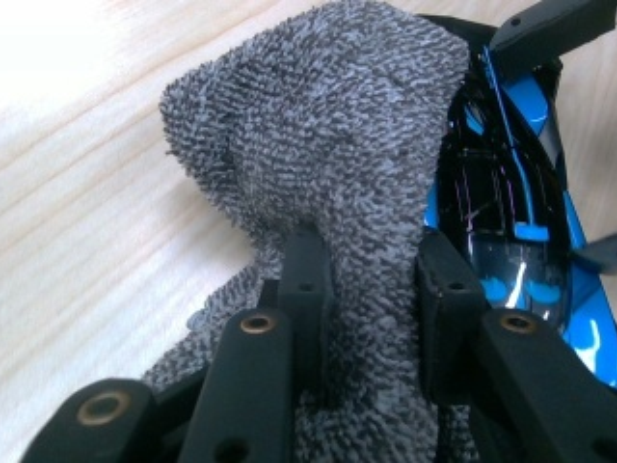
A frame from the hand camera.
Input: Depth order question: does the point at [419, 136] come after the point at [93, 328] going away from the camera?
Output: no
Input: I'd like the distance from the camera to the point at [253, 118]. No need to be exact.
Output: Depth: 9 cm.
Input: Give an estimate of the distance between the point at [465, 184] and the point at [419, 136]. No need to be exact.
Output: approx 6 cm
